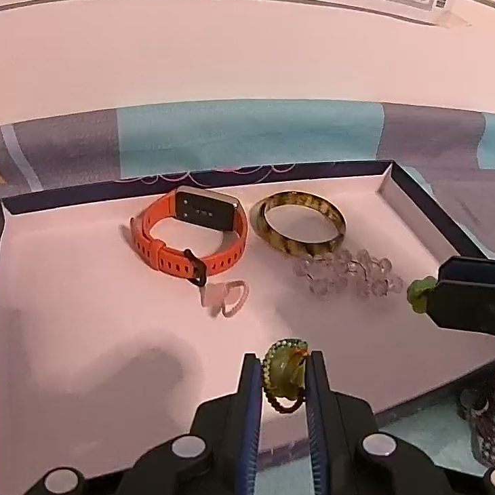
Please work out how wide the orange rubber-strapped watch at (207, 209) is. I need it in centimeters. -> Roughly 6.9 centimeters.
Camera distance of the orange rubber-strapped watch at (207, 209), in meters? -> Roughly 0.266 meters.
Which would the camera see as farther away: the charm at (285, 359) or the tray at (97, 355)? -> The tray.
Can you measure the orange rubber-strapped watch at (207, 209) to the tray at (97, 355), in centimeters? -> Roughly 11.8 centimeters.
